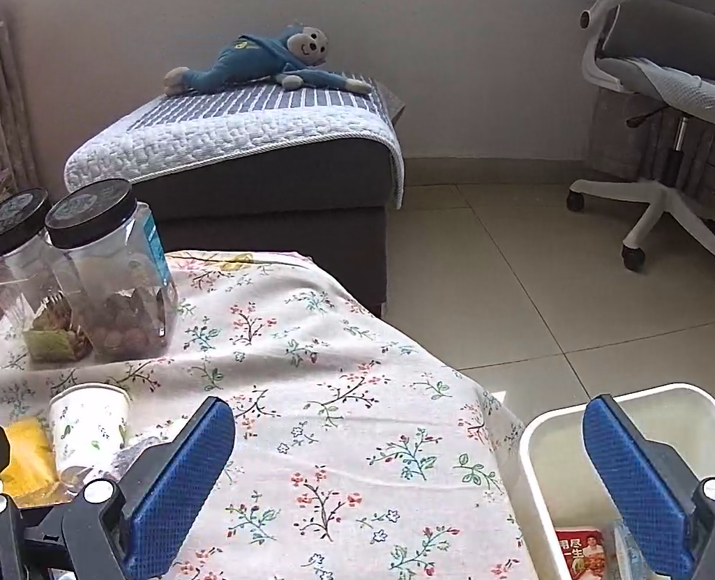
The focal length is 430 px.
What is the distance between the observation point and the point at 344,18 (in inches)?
39.36

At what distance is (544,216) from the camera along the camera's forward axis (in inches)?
44.79

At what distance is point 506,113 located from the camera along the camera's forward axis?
1192 mm

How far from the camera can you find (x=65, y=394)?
292mm

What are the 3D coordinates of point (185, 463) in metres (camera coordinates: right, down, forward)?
(-0.040, 0.039, 0.086)

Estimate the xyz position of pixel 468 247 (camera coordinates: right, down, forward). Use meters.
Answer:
(0.266, -0.102, 1.013)

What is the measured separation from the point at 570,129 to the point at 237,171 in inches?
44.55

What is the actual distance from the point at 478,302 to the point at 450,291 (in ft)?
0.210

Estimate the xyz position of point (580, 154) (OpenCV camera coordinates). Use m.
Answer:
(0.753, -0.469, 1.282)

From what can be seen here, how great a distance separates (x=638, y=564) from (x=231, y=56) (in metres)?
1.101

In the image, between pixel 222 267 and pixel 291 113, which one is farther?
pixel 291 113

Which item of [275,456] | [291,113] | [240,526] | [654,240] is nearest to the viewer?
[240,526]

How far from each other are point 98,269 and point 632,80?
42.86 inches

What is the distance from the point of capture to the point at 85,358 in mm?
395

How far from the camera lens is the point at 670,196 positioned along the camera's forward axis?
956 millimetres

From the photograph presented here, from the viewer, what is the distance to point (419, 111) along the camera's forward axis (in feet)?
3.868

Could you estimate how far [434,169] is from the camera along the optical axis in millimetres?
1284

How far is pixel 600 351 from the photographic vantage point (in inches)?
28.27

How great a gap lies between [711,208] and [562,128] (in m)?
0.589

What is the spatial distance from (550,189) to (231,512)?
132.5 cm

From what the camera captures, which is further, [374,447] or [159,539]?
[374,447]

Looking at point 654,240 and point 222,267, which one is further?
point 654,240

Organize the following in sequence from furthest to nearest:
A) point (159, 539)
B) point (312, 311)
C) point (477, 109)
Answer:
point (477, 109)
point (312, 311)
point (159, 539)
